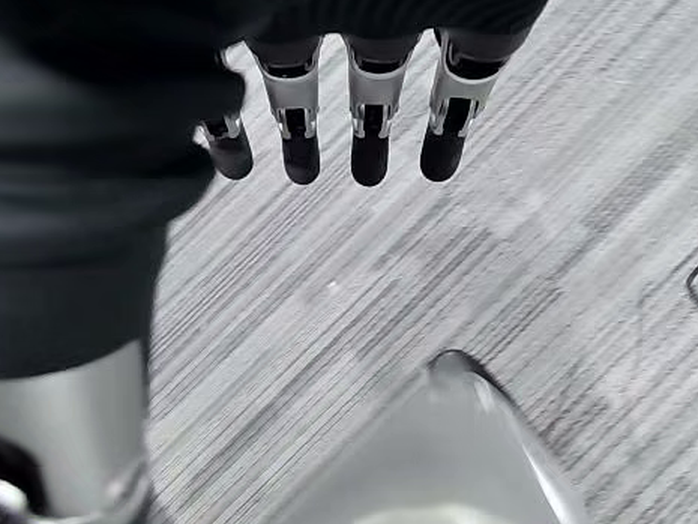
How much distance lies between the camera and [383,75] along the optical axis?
14.2cm

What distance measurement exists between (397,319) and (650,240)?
12.13 inches

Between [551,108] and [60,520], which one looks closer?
[60,520]

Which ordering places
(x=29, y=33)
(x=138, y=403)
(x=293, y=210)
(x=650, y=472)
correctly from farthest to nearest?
(x=293, y=210) > (x=650, y=472) > (x=138, y=403) > (x=29, y=33)

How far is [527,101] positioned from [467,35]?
57.0cm

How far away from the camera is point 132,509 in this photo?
0.092m

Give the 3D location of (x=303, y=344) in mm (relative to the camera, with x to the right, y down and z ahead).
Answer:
(-59, 108, 611)

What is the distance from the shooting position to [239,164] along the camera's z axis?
182 millimetres

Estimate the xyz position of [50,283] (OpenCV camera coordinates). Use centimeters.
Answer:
(-3.9, 0.3, 6.0)

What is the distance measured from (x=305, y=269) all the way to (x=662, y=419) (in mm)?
447

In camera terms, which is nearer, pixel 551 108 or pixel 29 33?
pixel 29 33

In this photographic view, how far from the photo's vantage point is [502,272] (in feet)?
1.912

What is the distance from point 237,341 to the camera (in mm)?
628

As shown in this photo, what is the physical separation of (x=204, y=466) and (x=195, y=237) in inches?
12.17

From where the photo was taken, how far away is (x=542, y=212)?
0.587 metres

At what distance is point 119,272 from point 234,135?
0.106 meters

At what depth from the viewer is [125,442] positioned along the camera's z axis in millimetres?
81

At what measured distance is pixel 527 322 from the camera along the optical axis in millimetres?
570

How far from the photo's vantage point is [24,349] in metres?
0.063

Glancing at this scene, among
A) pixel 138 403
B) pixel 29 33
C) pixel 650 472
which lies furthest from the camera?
pixel 650 472

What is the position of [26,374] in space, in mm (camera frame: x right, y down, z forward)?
(-46, 16, 65)

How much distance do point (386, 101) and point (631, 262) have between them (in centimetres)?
51.7
